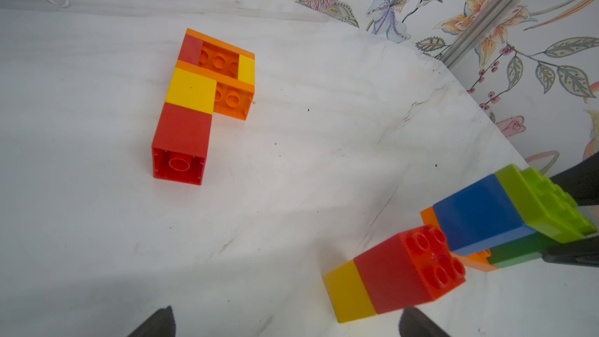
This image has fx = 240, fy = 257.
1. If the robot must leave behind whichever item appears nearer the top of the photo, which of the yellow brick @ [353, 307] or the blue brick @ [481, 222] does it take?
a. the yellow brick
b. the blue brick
a. the yellow brick
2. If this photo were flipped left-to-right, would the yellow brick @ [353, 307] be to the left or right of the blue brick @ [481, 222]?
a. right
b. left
a. right
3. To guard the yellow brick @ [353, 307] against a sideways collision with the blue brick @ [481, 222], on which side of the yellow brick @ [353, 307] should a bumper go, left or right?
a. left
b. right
b. right
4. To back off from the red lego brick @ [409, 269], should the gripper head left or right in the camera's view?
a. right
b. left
b. left
